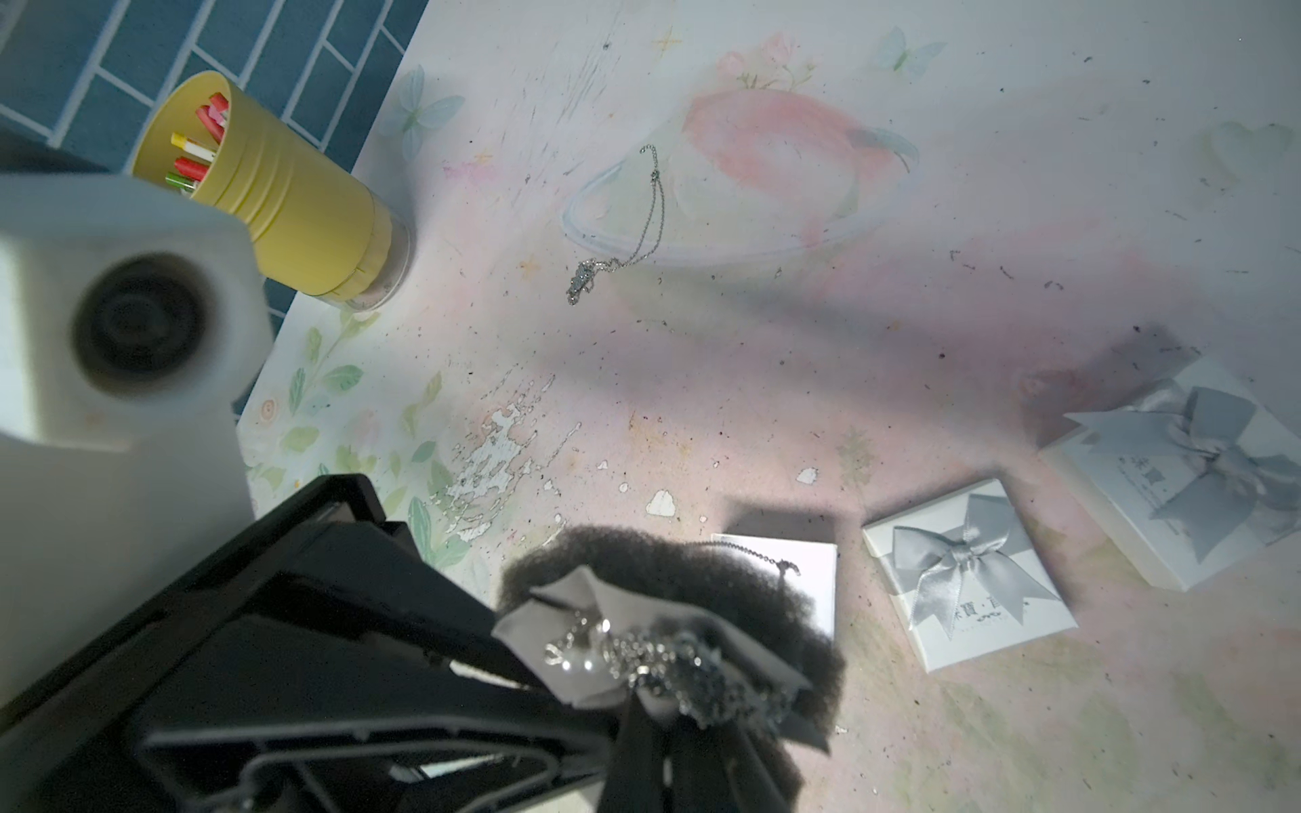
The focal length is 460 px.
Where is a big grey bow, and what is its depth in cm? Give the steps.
Location: (932, 560)
Edges: (917, 592), (1031, 544)
Apparent size = √((1031 − 917)² + (592 − 544)²) = 124 px
Real size ≈ 6.1 cm
Depth = focal length × real size / apparent size = 460 × 6.1 / 124 = 22.6 cm
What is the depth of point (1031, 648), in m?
0.24
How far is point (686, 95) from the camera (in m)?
0.39
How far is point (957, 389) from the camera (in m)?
0.28
